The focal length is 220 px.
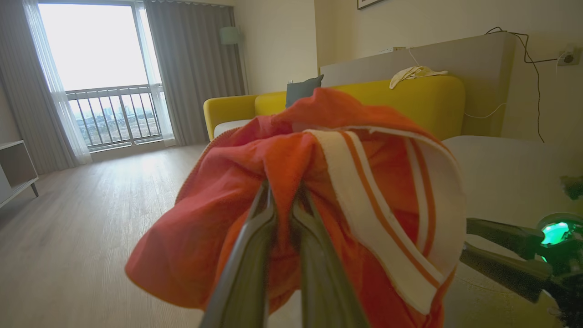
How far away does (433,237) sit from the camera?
11.3cm

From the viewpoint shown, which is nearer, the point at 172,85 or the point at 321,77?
the point at 321,77

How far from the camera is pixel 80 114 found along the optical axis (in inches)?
111.27

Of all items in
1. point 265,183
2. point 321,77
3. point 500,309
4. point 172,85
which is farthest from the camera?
point 172,85

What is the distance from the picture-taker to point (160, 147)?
3369 mm

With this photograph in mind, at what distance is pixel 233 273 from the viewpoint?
6.0cm

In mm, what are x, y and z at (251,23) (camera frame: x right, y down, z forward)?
(-561, -1967, 3219)

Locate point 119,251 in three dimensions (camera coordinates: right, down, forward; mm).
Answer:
(-820, 449, 1054)

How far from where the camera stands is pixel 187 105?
11.254 ft

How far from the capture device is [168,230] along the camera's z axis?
0.338ft

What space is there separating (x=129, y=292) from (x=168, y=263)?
100.3cm

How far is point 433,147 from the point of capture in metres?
0.104

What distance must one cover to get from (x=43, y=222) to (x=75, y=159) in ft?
5.726

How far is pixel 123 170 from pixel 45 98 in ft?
4.211

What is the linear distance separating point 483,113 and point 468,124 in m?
0.097

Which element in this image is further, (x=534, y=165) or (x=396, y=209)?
(x=534, y=165)

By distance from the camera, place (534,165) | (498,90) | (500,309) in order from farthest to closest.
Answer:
(498,90) → (534,165) → (500,309)

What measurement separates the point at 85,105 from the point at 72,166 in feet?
2.653

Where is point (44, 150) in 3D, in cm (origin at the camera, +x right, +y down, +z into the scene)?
(-290.6, -10.3, 252.1)

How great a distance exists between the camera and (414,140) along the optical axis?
0.109 m

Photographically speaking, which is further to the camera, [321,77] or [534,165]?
[321,77]

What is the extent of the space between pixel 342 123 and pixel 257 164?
0.048 m

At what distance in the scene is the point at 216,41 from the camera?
11.372 ft
